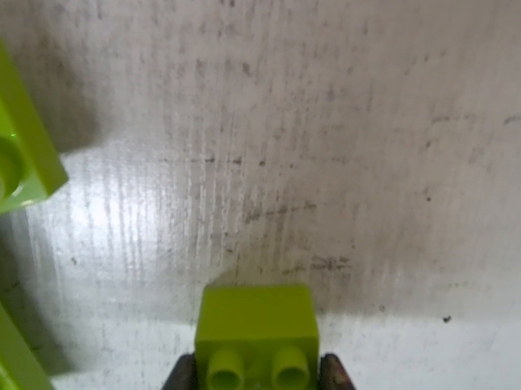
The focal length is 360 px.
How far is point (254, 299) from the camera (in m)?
0.102
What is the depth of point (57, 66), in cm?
8.8
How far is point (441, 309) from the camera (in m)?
0.120
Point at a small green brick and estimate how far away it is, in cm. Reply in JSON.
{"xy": [257, 334], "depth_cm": 9.0}
